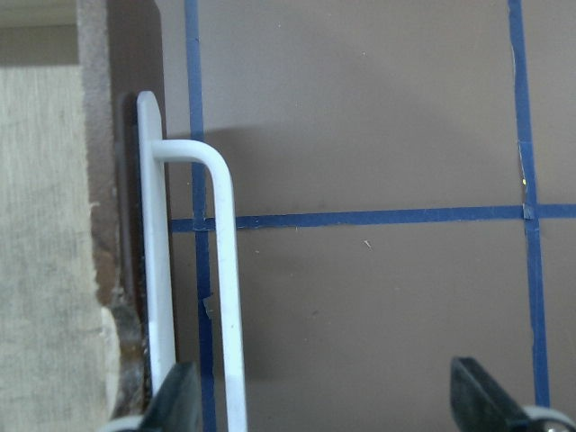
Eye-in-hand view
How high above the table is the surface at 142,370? About 6 inches.
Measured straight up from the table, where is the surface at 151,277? About 6 inches.
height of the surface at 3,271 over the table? About 4 inches.
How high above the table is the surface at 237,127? About 0 inches.
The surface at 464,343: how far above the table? About 0 inches.
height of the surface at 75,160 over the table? About 4 inches.
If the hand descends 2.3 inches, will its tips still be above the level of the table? Yep.
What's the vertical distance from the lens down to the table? About 12 inches.
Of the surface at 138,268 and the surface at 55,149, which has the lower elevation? The surface at 55,149.
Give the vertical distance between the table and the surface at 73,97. About 4 inches.
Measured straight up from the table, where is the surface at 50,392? About 4 inches.
